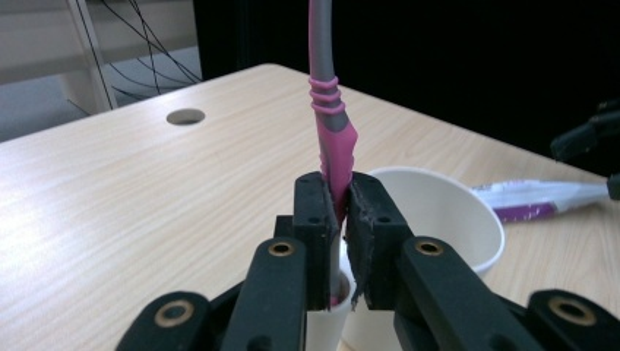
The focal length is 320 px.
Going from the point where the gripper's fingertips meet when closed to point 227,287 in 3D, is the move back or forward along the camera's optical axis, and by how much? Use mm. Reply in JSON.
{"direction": "forward", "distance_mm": 112}

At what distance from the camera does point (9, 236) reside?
0.810ft

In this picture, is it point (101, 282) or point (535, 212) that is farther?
point (535, 212)

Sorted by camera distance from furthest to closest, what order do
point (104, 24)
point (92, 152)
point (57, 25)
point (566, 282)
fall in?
1. point (104, 24)
2. point (57, 25)
3. point (92, 152)
4. point (566, 282)

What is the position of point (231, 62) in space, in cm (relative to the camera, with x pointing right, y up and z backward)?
(-33.5, 48.6, -135.4)

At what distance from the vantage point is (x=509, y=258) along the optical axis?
0.268 m

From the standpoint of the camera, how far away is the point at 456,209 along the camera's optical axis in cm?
18.3

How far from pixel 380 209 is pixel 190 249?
0.687 feet

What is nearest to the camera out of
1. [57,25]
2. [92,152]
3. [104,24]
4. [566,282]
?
[566,282]

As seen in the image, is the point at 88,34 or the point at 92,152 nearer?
the point at 92,152

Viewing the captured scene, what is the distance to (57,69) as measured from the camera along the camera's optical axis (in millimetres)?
1268

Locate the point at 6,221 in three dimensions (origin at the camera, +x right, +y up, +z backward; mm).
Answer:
(-249, -38, -258)

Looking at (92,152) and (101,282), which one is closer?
(101,282)

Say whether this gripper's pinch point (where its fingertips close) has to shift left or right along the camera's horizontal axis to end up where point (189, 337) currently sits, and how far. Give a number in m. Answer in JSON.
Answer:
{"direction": "left", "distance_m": 0.028}

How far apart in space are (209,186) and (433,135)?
1.007 ft

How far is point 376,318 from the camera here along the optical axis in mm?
163

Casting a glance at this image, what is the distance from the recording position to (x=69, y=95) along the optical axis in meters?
1.696

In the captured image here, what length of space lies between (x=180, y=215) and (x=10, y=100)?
209.5 centimetres

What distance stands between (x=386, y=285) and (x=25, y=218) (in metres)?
0.316

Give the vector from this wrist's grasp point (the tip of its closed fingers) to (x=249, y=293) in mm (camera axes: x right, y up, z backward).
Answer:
(-20, -14, 57)

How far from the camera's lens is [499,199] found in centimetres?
29.1

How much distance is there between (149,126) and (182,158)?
9.0cm

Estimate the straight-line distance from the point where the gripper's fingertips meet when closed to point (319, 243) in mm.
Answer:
41

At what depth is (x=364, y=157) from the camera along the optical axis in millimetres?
380

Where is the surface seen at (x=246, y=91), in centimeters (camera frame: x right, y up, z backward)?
(-10.3, 13.6, -51.0)

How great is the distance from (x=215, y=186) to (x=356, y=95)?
0.311 m

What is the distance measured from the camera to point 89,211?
0.274 m
